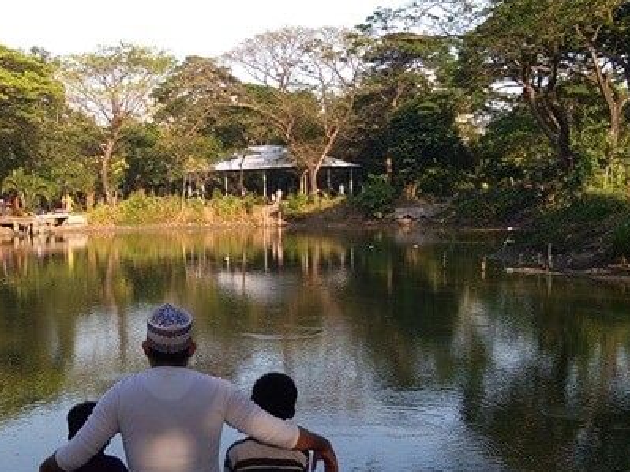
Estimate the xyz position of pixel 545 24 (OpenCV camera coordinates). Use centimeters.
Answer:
(511, -472, 2235)

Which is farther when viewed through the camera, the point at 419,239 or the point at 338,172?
the point at 338,172

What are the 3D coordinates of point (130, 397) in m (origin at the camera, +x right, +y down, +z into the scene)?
(-0.62, 0.55, 3.12)

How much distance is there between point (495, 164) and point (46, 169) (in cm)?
1995

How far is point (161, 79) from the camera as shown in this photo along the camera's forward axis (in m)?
44.0

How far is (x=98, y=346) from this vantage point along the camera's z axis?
11278 mm

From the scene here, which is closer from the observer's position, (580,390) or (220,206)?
(580,390)

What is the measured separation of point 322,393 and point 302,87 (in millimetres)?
36489

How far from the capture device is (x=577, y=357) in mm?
10329

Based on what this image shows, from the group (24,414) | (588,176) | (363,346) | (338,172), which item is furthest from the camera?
(338,172)

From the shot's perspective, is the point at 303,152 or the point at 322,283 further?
the point at 303,152

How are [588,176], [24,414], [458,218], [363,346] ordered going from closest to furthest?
[24,414]
[363,346]
[588,176]
[458,218]

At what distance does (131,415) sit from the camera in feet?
10.2

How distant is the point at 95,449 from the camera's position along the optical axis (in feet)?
10.3

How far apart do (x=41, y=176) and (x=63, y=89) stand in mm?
4424

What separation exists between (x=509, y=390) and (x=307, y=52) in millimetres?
35473

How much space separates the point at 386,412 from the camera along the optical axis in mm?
7954

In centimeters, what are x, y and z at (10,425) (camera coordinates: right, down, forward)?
(-250, 156, 744)

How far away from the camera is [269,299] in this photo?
15.9 metres

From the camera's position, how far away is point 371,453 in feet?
22.1

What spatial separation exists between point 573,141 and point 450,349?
814 inches

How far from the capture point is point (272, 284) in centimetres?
1846

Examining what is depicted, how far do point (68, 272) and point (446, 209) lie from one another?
73.8 ft
